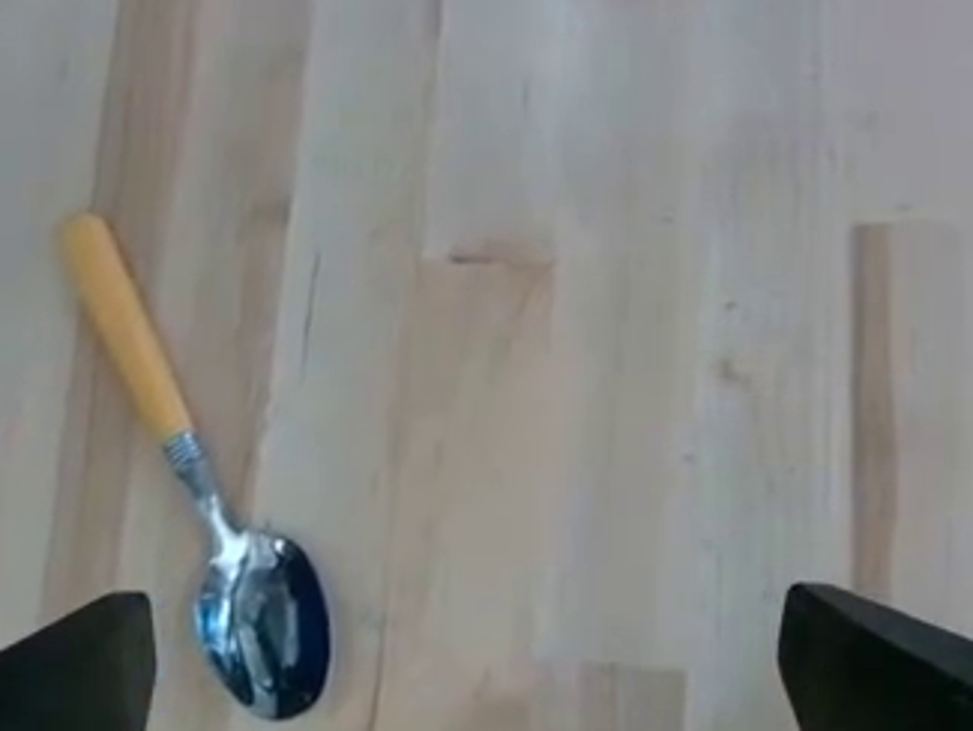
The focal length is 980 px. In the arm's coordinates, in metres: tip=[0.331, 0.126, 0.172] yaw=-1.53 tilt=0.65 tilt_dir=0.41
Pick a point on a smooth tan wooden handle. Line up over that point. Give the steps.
Smooth tan wooden handle: pixel (94, 262)
Where the gripper would land: (606, 689)
Offset right in the picture ≈ -0.165 m
Offset up in the picture ≈ 0.144 m
Picture right, in the arm's axes = (cos(yaw), sin(yaw)) = (cos(-1.53), sin(-1.53)) = (0.041, -0.999)
Picture up, in the arm's axes = (-sin(yaw), cos(yaw)) = (0.999, 0.041)
Move = offset right × picture right + offset up × picture up = -0.165 × (0.041, -0.999) + 0.144 × (0.999, 0.041) = (0.137, 0.171) m
Target = tip + move = (0.331, 0.126) + (0.137, 0.171) = (0.468, 0.297) m
Length of the move = √(0.137² + 0.171²) = 0.219 m
Lined up to begin with (within 0.02 m)? 0.219 ≥ 0.02, so no
